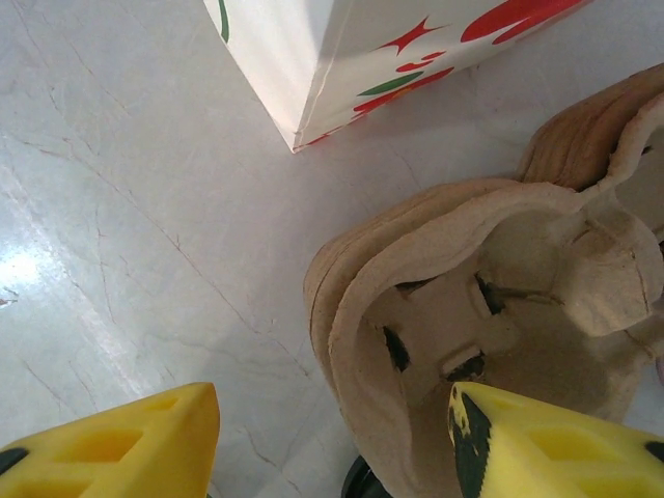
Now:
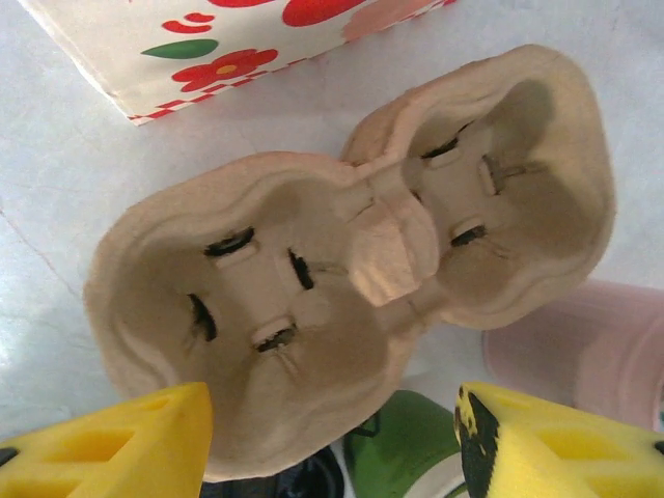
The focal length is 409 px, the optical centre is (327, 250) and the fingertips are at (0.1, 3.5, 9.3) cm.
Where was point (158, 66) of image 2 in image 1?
[356, 103]
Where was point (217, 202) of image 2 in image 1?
[449, 245]
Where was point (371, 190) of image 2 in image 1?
[585, 212]
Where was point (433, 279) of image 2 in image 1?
[655, 305]
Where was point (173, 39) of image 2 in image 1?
[392, 78]
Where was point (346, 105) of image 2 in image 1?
[499, 110]
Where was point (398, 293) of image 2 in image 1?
[626, 323]
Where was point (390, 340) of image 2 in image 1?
[609, 373]
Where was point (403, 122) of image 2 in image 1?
[633, 137]
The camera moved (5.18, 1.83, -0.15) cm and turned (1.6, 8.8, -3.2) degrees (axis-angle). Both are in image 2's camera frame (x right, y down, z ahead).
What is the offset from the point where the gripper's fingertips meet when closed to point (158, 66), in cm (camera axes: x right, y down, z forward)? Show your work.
Match in image 1: (356, 103)
Lens distortion: small
With the camera's turn undone = (356, 103) rotated by (-1.6, -8.8, 3.2) degrees = (301, 116)
Parallax in x = 301 - 158 = 143 px
Pixels from centre = 301 - 327 = -26 px
Depth = (focal length * move right - pixels from centre * move ahead) / parallax = (409 * 5.18 - (-26) * (-0.15)) / 143 = (2118.62 - 3.9) / 143 = 2114.72 / 143 = 14.8 cm
Right of the camera = (x - centre x) * depth / focal length = (158 - 327) * 14.8 / 409 = -6.1 cm
Down from the camera = (y - centre y) * depth / focal length = (66 - 250) * 14.8 / 409 = -6.7 cm
From the fingertips = (right, down, depth) - fingertips = (-6.1, -6.7, 14.8) - (0.1, 3.5, 9.3) = (-6.2, -10.2, 5.5) cm
Is that point where the fingertips would close? no
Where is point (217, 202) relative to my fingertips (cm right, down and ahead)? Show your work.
Match in image 1: (449, 245)
Lens distortion: small
With the camera's turn undone = (449, 245) rotated by (-1.6, -8.8, 3.2) degrees = (383, 261)
Parallax in x = 383 - 217 = 166 px
Pixels from centre = 383 - 327 = 56 px
Depth = (focal length * move right - pixels from centre * move ahead) / parallax = (409 * 5.18 - 56 * (-0.15)) / 166 = (2118.62 - (-8.4)) / 166 = 2127.02 / 166 = 12.8 cm
Right of the camera = (x - centre x) * depth / focal length = (217 - 327) * 12.8 / 409 = -3.4 cm
Down from the camera = (y - centre y) * depth / focal length = (202 - 250) * 12.8 / 409 = -1.5 cm
From the fingertips = (right, down, depth) - fingertips = (-3.4, -1.5, 12.8) - (0.1, 3.5, 9.3) = (-3.5, -5.0, 3.5) cm
Is that point where the fingertips would close? no
